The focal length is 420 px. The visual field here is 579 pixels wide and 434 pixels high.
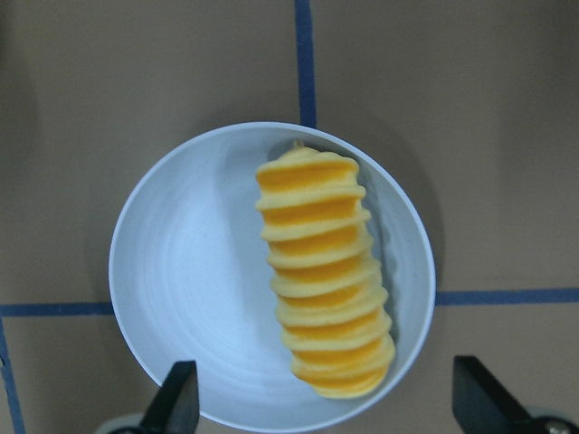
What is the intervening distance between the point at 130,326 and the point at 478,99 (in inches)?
10.10

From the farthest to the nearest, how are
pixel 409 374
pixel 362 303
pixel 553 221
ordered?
pixel 409 374 > pixel 553 221 > pixel 362 303

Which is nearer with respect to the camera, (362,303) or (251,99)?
(362,303)

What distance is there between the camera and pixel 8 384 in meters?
0.321

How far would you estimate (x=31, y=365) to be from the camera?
0.315m

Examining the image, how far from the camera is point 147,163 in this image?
27.6 cm

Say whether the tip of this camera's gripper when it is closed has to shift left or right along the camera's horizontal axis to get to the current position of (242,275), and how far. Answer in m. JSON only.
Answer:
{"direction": "left", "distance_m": 0.045}

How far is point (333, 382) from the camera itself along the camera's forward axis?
0.247 meters

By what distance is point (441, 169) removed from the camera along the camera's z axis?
0.257 metres

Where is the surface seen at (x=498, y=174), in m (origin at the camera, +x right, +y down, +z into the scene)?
(0.125, -0.025, 0.254)

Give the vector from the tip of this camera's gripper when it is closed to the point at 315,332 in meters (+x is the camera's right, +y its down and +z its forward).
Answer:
(0.002, 0.008, 0.079)

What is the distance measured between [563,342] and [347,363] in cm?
14.6

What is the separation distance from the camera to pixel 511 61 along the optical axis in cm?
24.0

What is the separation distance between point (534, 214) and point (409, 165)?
0.081 m

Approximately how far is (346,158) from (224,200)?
3.39 inches

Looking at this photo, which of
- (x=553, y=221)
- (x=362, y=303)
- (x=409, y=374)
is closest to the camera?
(x=362, y=303)

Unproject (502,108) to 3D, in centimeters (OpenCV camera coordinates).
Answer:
(12.4, -6.3, 24.6)

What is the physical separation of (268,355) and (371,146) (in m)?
0.157

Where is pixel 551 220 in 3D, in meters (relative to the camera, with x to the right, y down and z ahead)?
(0.158, 0.002, 0.256)

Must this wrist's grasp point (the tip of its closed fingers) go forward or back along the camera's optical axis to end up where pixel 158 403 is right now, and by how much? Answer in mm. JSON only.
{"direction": "back", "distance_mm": 43}

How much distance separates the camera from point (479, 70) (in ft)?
0.798

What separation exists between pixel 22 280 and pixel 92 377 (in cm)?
8.7

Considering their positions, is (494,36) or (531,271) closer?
(494,36)

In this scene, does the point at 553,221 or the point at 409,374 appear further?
the point at 409,374

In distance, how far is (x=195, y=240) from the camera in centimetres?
27.9

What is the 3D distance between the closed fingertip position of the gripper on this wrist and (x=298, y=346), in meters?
0.086

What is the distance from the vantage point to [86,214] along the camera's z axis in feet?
0.942
